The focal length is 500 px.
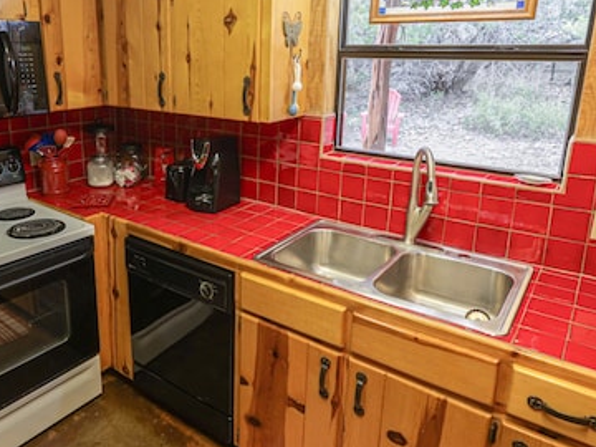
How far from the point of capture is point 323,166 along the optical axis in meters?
2.12

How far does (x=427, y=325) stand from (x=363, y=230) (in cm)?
66

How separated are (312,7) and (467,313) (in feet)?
4.18

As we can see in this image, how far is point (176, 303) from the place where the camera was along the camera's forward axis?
1.97m

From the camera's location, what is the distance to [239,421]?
1963mm

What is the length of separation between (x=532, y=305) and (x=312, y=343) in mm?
649

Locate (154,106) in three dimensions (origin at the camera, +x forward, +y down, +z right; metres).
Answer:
(2.10, -0.52, -0.64)

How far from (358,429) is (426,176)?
2.95 feet

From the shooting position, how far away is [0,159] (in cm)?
209

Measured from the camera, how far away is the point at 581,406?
51.9 inches

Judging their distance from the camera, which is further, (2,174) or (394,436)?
(2,174)

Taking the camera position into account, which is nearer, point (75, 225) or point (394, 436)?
point (394, 436)

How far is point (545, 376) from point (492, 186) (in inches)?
28.0

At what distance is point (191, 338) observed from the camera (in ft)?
6.51

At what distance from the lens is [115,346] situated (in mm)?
2289

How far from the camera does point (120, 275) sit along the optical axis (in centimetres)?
211

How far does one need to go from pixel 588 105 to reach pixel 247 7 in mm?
1143

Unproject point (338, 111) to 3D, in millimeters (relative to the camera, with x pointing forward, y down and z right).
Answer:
(2155, -485, 164)

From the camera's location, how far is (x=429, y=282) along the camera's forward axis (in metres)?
1.95

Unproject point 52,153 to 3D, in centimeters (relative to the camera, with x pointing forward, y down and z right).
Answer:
(225, -34, -120)

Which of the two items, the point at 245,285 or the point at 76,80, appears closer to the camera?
the point at 245,285
